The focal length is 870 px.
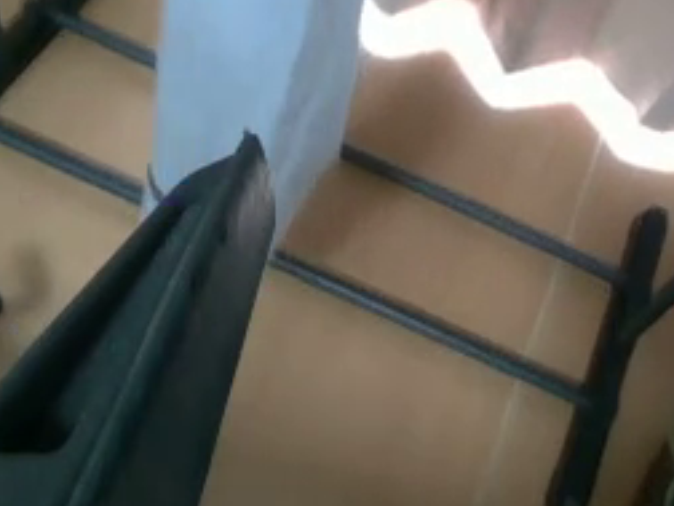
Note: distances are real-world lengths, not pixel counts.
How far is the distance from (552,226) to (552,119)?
0.143 metres

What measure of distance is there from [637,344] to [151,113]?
22.82 inches

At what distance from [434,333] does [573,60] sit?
0.397 meters

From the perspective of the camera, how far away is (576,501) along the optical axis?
33.15 inches

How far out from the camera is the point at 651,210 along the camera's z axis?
0.989m

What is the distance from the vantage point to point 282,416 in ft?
2.838

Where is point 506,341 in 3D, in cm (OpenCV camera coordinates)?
(18.2, 9.4, 91.6)

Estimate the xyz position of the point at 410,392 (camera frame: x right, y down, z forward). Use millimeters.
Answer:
(77, 140, 886)

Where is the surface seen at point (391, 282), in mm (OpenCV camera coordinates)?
(61, 30, 926)

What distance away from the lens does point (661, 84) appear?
3.329 ft

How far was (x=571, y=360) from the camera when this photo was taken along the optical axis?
3.006 ft

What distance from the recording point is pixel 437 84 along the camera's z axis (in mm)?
1018

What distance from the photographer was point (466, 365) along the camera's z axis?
2.967 feet

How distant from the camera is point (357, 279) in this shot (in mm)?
924

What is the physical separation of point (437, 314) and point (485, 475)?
0.171 metres

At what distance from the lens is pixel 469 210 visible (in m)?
0.953

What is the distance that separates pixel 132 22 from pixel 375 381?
47.7cm

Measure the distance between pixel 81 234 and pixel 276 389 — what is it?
24.3cm
